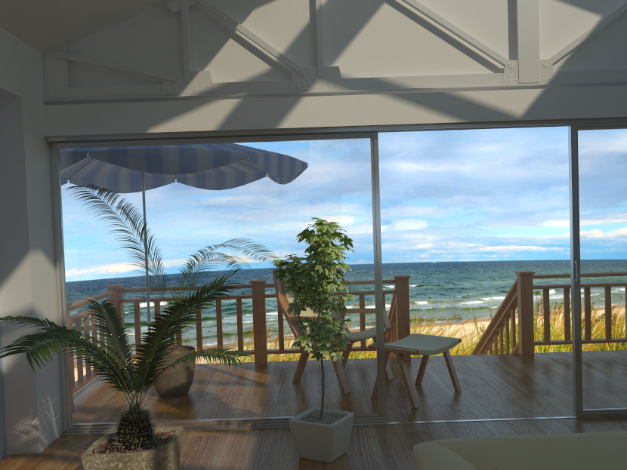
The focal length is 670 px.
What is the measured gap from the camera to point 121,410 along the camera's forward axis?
4.55 m

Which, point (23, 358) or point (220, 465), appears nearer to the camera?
point (220, 465)

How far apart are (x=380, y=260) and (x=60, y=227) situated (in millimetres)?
2171

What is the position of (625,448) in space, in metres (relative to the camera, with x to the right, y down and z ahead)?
(1.00, 0.68, 2.14)

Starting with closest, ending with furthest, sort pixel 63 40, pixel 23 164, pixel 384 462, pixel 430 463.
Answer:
pixel 430 463, pixel 384 462, pixel 23 164, pixel 63 40

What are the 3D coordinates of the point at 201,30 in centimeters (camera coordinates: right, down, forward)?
(-75, -136, 447)

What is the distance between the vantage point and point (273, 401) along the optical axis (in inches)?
179

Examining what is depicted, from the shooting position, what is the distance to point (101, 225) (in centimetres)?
452

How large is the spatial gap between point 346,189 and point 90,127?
1.73 meters

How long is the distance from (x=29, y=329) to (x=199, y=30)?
2.21 meters

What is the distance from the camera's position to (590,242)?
4.49 metres

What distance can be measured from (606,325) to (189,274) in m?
2.83

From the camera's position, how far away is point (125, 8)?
169 inches

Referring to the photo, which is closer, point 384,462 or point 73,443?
point 384,462

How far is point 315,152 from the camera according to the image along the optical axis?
178 inches

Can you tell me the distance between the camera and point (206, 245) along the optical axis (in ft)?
14.9

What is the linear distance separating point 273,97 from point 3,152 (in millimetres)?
1706

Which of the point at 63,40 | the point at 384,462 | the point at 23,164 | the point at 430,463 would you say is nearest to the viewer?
the point at 430,463

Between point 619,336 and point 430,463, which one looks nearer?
point 430,463

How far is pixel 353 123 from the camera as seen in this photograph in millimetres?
4393

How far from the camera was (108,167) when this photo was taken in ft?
14.8

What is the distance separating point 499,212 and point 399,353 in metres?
6.59

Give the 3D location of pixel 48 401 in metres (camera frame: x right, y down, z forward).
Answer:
(-1.71, 1.08, 4.31)
